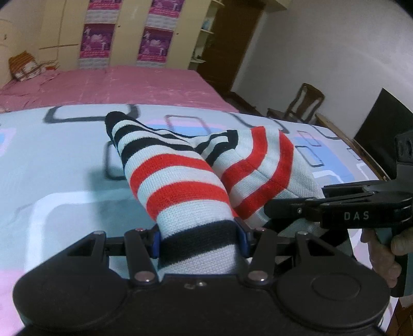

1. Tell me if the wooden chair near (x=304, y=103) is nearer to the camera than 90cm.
No.
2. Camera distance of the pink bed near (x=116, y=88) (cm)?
The pink bed near (x=116, y=88) sits 109.4cm from the camera.
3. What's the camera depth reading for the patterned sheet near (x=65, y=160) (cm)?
The depth of the patterned sheet near (x=65, y=160) is 26.8cm.
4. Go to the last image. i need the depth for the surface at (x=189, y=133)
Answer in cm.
In camera coordinates, the surface at (x=189, y=133) has a depth of 45.1cm.
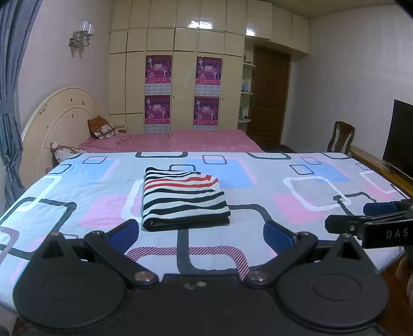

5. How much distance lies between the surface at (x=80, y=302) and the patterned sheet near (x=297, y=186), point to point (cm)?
As the crow flies, the surface at (x=80, y=302) to the patterned sheet near (x=297, y=186) is 75.9cm.
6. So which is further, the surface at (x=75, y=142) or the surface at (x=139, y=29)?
In this photo, of the surface at (x=75, y=142) and the surface at (x=139, y=29), the more distant one is the surface at (x=139, y=29).
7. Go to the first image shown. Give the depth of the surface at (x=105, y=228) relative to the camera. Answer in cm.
In camera coordinates, the surface at (x=105, y=228) has a depth of 21.6cm.
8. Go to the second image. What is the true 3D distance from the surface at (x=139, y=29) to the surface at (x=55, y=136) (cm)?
Between the surface at (x=139, y=29) and the surface at (x=55, y=136), the distance is 203.4cm.
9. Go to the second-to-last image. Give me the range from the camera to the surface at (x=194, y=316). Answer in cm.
The surface at (x=194, y=316) sits 4.3cm from the camera.
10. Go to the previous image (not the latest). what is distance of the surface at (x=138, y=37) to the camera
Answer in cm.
In camera coordinates, the surface at (x=138, y=37) has a depth of 175.9cm.
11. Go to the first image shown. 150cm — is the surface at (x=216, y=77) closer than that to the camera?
No.
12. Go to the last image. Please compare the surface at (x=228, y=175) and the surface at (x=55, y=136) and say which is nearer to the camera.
From the camera's viewpoint, the closer of the surface at (x=228, y=175) and the surface at (x=55, y=136) is the surface at (x=228, y=175).
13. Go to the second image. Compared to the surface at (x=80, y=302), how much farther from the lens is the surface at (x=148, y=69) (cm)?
Depth-wise, the surface at (x=148, y=69) exceeds the surface at (x=80, y=302) by 236.2cm.
